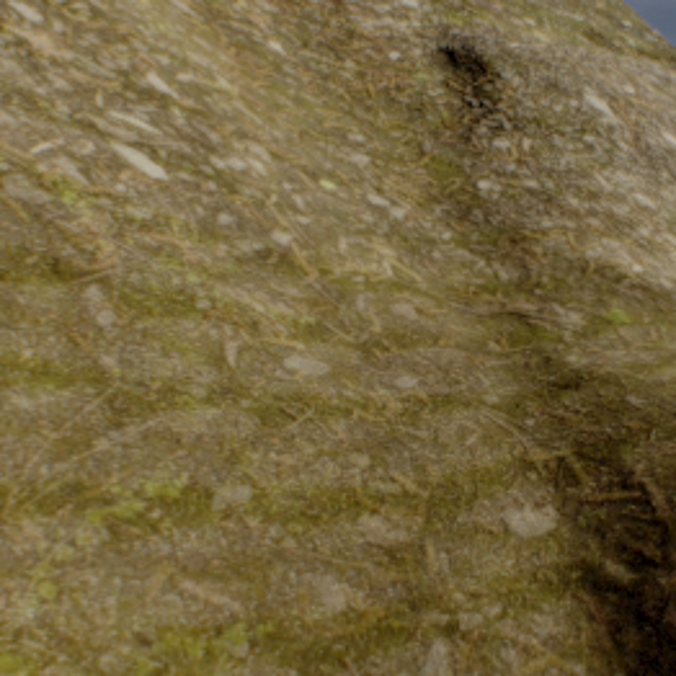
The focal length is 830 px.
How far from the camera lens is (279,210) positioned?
26638mm

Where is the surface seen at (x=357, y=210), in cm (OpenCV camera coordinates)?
(92, -436, 2863)

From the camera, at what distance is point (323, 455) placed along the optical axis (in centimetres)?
1862

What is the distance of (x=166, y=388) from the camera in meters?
19.1

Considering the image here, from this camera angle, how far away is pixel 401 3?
157 ft

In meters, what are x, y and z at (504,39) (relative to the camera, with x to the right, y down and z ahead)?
(9.34, -16.30, 44.44)

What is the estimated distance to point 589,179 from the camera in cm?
3377

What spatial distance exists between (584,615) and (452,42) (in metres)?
35.5

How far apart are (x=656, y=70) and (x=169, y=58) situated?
37.9 meters

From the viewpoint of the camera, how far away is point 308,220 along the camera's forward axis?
26.9 m

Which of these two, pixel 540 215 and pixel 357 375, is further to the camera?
pixel 540 215

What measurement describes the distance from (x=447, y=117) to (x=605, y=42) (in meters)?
28.4

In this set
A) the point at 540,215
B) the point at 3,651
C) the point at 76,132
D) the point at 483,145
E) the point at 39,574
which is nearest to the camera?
the point at 3,651

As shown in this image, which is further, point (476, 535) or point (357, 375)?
point (357, 375)

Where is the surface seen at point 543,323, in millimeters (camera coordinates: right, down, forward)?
(6383, -460, 24508)

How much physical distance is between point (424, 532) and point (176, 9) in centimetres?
2623

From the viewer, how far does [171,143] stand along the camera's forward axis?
86.3 ft

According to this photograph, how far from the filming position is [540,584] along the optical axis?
15.9 metres

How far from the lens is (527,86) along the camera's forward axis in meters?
39.3

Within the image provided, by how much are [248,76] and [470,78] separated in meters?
11.7

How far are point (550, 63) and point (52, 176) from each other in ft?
92.0

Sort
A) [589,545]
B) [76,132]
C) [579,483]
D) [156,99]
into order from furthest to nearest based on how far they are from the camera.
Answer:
[156,99] → [76,132] → [579,483] → [589,545]
